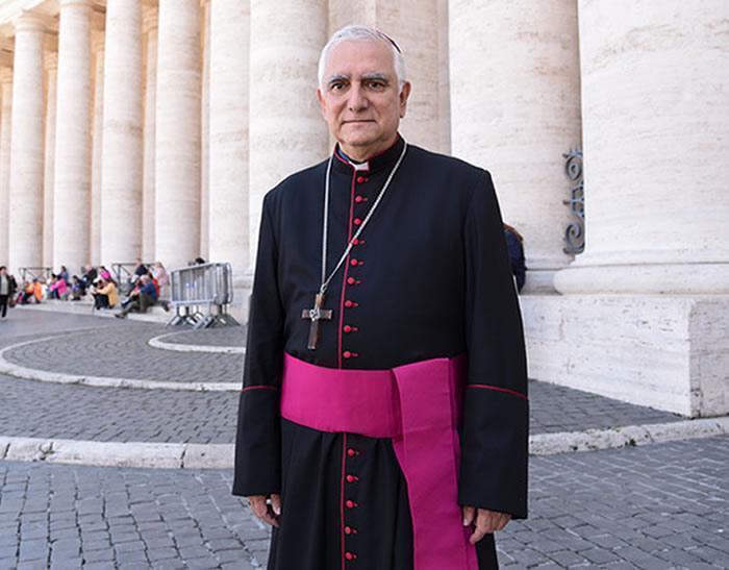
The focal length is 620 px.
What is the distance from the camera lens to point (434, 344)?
5.82ft

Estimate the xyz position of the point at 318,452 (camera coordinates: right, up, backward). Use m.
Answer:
(-0.13, -0.48, -1.80)

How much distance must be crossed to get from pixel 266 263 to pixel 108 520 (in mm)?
2512

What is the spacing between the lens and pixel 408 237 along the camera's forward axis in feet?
5.94

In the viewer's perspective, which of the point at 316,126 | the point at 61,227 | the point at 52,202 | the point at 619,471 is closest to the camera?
the point at 619,471

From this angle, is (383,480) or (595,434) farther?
(595,434)

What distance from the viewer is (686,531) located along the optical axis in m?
3.30

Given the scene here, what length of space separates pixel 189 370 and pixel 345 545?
7.05m

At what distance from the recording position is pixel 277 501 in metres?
1.95

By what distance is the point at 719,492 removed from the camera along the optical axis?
383 centimetres

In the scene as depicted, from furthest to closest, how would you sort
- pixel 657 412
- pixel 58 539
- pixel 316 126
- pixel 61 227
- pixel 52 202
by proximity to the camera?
pixel 52 202 > pixel 61 227 > pixel 316 126 > pixel 657 412 > pixel 58 539

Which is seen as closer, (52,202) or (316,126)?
(316,126)

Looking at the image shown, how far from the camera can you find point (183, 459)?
472cm

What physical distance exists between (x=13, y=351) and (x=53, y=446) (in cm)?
684

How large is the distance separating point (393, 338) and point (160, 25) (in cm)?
2273

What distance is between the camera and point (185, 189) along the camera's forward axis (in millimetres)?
21656

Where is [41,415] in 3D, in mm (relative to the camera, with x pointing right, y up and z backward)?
(-3186, -1282, -6145)

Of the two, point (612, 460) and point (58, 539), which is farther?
point (612, 460)

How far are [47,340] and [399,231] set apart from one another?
495 inches

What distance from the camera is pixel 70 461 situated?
4879mm

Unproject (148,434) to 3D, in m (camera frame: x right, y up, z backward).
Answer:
(-1.84, -1.27, -5.32)

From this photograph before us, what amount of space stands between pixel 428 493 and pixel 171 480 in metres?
3.25

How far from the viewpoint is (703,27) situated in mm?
5828
